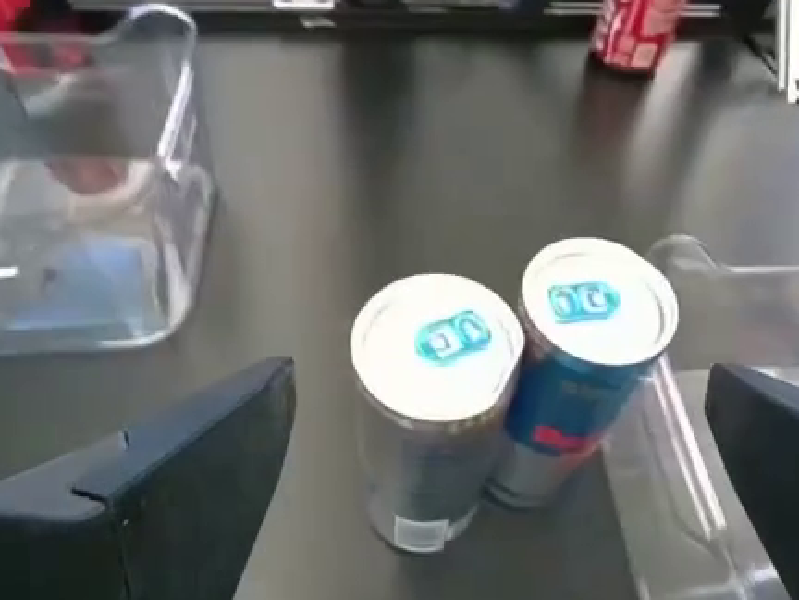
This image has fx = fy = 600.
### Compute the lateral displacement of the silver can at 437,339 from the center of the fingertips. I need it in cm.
Something like 1.4 cm to the left.

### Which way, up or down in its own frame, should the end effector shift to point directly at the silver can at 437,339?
It's down in the gripper's frame.

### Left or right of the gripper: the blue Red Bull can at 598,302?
Right, that's it.

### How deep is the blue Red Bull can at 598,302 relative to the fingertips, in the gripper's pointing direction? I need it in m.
The blue Red Bull can at 598,302: 0.089 m.

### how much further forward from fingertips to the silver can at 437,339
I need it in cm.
It's 7.0 cm.

